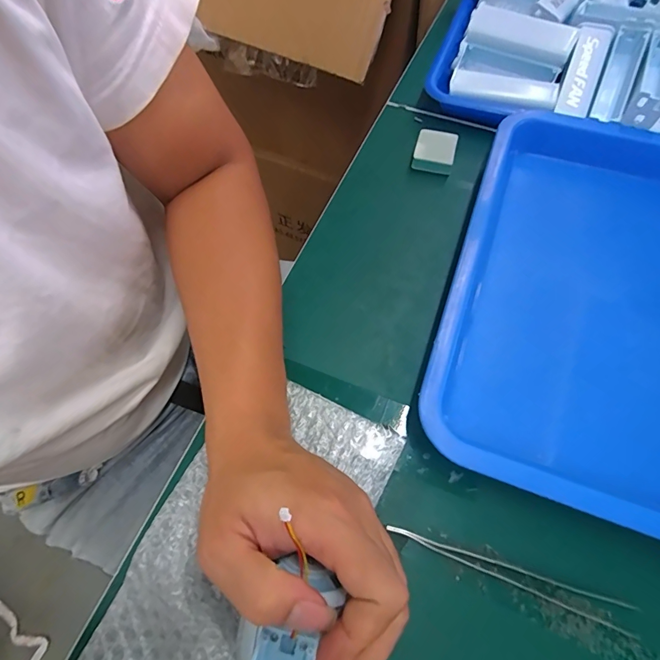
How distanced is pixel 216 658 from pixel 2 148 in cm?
27.1

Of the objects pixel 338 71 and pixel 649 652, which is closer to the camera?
pixel 649 652

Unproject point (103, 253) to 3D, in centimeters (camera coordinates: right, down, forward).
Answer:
(-14.6, -5.0, 25.8)

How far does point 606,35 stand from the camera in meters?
0.38

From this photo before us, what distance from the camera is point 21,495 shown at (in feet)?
1.29

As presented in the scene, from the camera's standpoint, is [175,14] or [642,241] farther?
[642,241]

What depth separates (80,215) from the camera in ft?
0.74

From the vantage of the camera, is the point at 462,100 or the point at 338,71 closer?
the point at 462,100

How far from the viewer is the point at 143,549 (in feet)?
0.79

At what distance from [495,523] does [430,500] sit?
0.04 meters

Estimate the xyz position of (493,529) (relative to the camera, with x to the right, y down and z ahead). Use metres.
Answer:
(0.102, 0.126, 0.251)

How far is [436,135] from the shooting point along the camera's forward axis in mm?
381

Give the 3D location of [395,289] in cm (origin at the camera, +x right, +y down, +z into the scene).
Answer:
(5.4, -3.4, 33.1)

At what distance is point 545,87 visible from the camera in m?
0.39

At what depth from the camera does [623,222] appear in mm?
391

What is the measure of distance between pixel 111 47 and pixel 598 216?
1.403 ft

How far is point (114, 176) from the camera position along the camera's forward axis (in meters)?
0.24

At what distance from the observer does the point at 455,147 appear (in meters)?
0.38

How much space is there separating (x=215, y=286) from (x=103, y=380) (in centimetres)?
12.6

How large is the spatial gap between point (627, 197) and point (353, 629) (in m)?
0.42

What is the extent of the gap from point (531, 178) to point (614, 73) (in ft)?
0.43

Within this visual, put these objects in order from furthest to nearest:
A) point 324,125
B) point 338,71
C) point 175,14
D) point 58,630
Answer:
point 58,630 → point 324,125 → point 338,71 → point 175,14

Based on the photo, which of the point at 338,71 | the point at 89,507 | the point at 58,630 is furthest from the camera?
the point at 58,630
